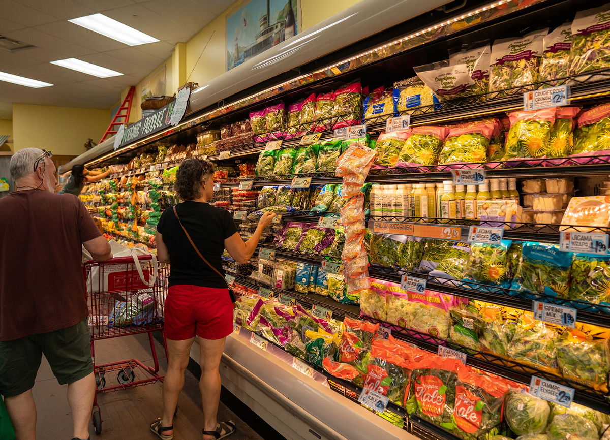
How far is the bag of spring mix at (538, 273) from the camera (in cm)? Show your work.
Opposite edges: (518, 265), (570, 274)
True size ≈ 21.0 cm
Apparent size = √((570 - 518)² + (274 - 265)²) = 53 px
Focal length ≈ 360 px
Depth = focal length × true size / apparent size = 360 × 21.0 / 53 = 142.6 cm
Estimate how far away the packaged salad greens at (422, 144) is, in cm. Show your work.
Opposite edges: (396, 166), (448, 128)
True size ≈ 33.2 cm
Apparent size = √((448 - 396)² + (166 - 128)²) = 64 px
Depth = focal length × true size / apparent size = 360 × 33.2 / 64 = 186.8 cm
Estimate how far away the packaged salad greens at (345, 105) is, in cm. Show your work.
Opposite edges: (349, 84), (346, 127)
True size ≈ 27.2 cm
Apparent size = √((349 - 346)² + (127 - 84)²) = 43 px
Depth = focal length × true size / apparent size = 360 × 27.2 / 43 = 227.7 cm
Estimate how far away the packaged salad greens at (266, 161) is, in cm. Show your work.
Opposite edges: (268, 150), (262, 176)
True size ≈ 21.9 cm
Apparent size = √((268 - 262)² + (176 - 150)²) = 27 px
Depth = focal length × true size / apparent size = 360 × 21.9 / 27 = 292.0 cm
